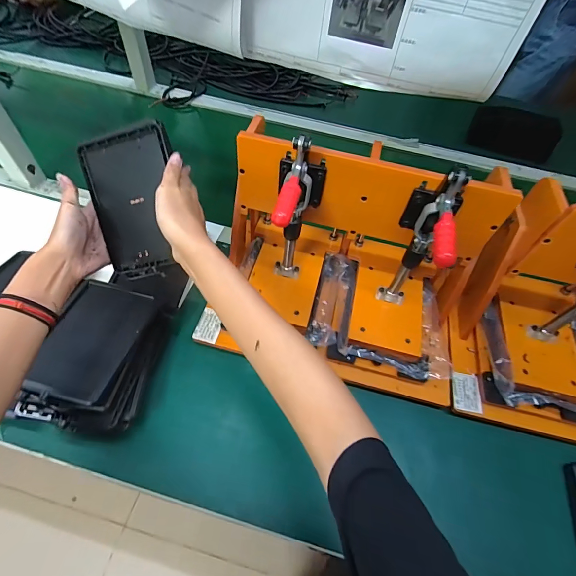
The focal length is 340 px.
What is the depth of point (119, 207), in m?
0.42
